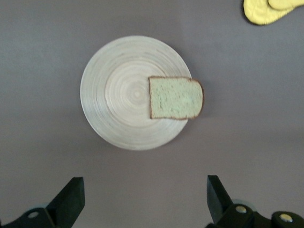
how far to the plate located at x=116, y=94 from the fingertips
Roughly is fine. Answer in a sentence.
That's about 435 millimetres.
